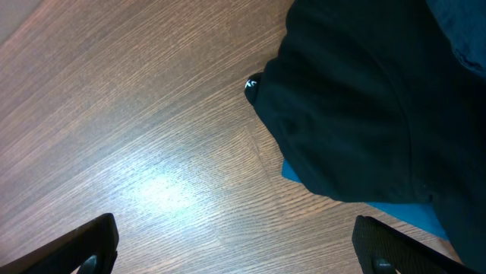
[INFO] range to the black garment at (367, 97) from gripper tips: 15.0 centimeters.
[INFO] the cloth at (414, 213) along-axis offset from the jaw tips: 8.0 centimeters.
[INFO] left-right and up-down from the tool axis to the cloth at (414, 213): Right by 13.7 centimeters / down by 6.5 centimeters.
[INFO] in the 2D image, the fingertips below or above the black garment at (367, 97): Below.
